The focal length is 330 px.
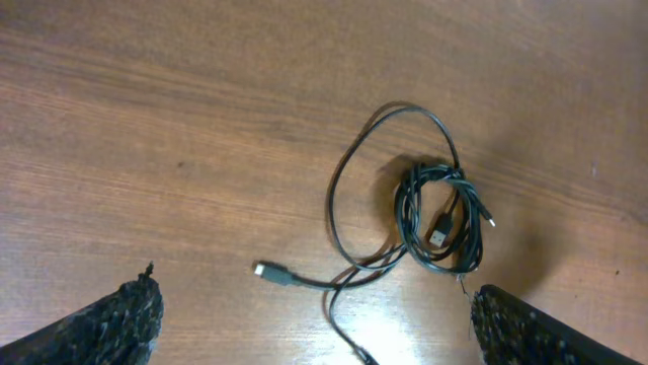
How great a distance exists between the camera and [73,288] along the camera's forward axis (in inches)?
8.85

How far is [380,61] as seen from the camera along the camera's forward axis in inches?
12.33

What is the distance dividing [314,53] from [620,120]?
441mm

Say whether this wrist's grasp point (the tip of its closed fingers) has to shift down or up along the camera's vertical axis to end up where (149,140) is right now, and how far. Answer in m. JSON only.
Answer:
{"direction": "up", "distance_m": 0.065}

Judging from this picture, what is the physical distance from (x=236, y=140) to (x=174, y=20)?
10.2cm

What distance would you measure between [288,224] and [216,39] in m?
0.161

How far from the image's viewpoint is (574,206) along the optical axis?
408 mm

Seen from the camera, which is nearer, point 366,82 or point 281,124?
point 281,124

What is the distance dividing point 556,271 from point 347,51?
357 mm

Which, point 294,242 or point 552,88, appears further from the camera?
point 552,88

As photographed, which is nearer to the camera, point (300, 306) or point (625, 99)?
point (300, 306)

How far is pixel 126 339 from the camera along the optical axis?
3.06 inches

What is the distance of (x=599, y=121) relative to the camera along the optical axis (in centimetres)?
42.9

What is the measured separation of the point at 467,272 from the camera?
1.083ft

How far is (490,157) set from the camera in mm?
360

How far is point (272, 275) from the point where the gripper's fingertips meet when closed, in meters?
0.185

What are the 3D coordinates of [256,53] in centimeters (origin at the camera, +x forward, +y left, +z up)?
(27.2, 5.6, 10.8)

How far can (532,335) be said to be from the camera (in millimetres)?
73

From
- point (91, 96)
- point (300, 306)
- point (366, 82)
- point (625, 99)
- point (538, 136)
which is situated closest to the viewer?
point (91, 96)

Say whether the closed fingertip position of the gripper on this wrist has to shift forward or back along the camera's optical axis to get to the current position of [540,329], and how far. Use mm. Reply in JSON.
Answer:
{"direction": "back", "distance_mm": 25}

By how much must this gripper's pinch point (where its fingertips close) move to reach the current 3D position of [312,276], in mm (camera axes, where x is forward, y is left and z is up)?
(190, 10, -47)

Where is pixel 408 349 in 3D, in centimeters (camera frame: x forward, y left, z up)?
(31.9, -8.2, -16.2)

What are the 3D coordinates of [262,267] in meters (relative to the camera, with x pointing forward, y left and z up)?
(0.269, 0.051, -0.069)

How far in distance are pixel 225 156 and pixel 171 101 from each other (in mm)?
57

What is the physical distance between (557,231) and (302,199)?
12.82 inches

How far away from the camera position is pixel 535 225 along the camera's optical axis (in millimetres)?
382

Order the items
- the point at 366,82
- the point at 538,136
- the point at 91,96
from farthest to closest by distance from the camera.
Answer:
the point at 538,136 → the point at 366,82 → the point at 91,96
